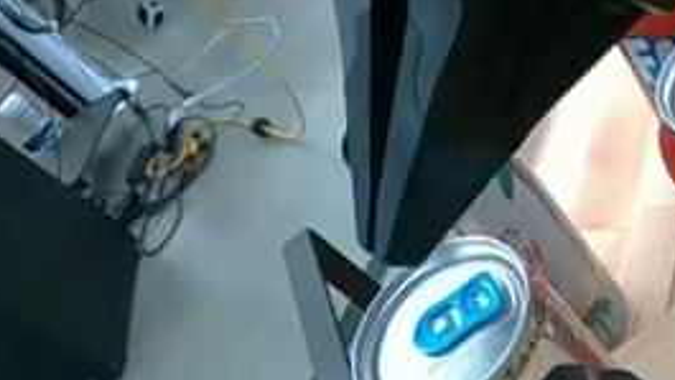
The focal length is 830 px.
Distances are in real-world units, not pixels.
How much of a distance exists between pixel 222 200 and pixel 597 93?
2.228 metres

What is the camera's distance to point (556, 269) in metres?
0.342

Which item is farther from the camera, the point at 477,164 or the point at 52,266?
the point at 52,266

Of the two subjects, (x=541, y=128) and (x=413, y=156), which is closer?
(x=413, y=156)

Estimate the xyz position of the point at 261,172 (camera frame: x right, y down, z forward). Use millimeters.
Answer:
(-218, -50, 2629)

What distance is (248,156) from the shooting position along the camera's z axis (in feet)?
9.031

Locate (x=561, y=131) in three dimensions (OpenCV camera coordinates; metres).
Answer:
(0.139, -0.037, 0.504)

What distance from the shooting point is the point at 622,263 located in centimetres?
40.3

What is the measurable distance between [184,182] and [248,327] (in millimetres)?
899

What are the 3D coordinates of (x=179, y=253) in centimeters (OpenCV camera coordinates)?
(-45.9, 19.7, 263.3)

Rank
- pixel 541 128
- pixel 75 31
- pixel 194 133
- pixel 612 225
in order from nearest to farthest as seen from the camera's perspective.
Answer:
pixel 612 225, pixel 541 128, pixel 194 133, pixel 75 31

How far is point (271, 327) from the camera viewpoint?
208.6 centimetres

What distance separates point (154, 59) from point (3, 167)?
1417 millimetres

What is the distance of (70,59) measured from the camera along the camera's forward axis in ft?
11.528

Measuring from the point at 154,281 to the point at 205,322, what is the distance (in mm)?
371

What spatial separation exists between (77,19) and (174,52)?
82.3cm

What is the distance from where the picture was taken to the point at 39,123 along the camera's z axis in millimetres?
3719

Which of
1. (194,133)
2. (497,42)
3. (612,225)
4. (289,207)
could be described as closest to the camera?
(497,42)

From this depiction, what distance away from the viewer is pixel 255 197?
255.7 centimetres

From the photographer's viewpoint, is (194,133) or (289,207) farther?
(194,133)

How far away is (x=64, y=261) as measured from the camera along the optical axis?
2479 millimetres

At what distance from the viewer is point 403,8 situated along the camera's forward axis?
0.173m

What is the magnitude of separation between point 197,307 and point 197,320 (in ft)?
0.182
